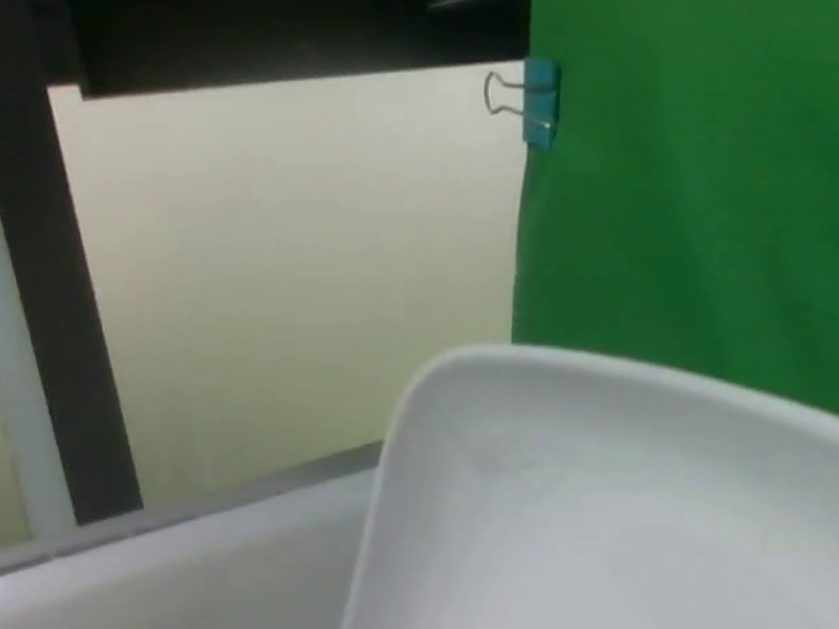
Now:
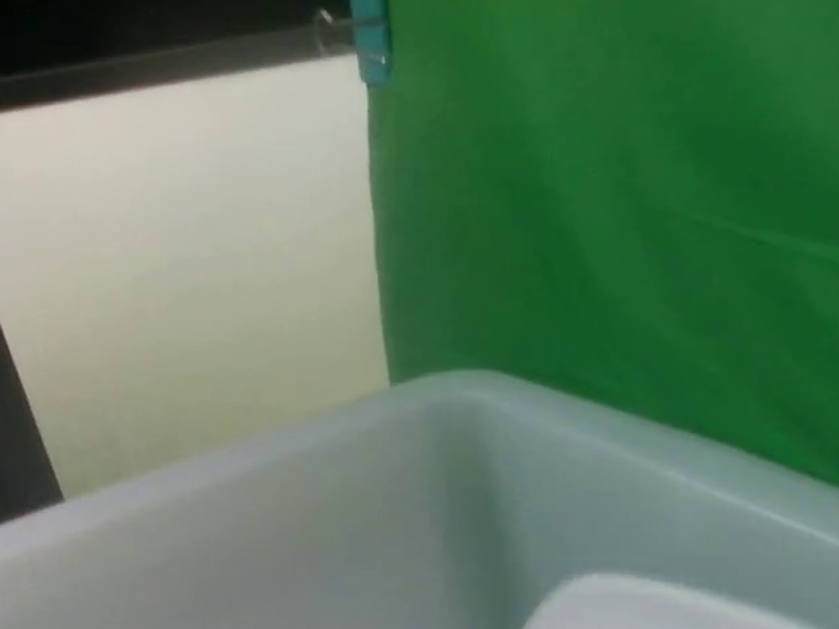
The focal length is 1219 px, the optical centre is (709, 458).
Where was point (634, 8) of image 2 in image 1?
[805, 127]
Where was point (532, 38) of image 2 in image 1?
[700, 139]
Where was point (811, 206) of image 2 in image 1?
out of view
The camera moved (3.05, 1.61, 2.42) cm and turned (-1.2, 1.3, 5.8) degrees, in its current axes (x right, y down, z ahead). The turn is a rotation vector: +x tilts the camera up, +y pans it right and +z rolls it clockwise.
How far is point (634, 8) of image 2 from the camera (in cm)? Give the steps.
Match in image 1: (805, 127)
Lens distortion: small
With the camera's turn undone = (805, 127) rotated by (1.2, -1.3, -5.8) degrees = (742, 93)
Disparity in x = 742 - 634 = 108 px
Pixels from centre = 742 - 709 = 33 px
Depth = (focal length * move right - pixels from centre * move ahead) / disparity = (1219 * 3.05 - 33 * 2.42) / 108 = (3717.95 - 79.86) / 108 = 3638.09 / 108 = 33.7 cm
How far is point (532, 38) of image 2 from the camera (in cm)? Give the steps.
Match in image 1: (700, 139)
Lens distortion: small
With the camera's turn undone = (700, 139) rotated by (1.2, -1.3, -5.8) degrees = (639, 115)
Disparity in x = 639 - 532 = 107 px
Pixels from centre = 639 - 709 = -70 px
Depth = (focal length * move right - pixels from centre * move ahead) / disparity = (1219 * 3.05 - (-70) * 2.42) / 107 = (3717.95 - (-169.4)) / 107 = 3887.35 / 107 = 36.3 cm
